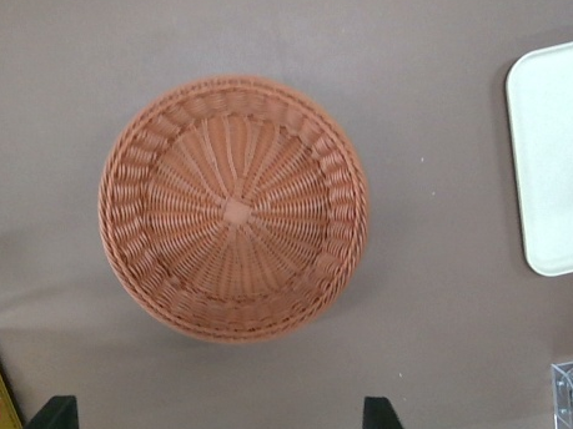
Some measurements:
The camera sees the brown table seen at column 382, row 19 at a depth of 0.558 m.
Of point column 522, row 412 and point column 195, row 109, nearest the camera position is point column 195, row 109.
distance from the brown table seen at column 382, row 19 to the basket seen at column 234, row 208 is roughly 0.268 m
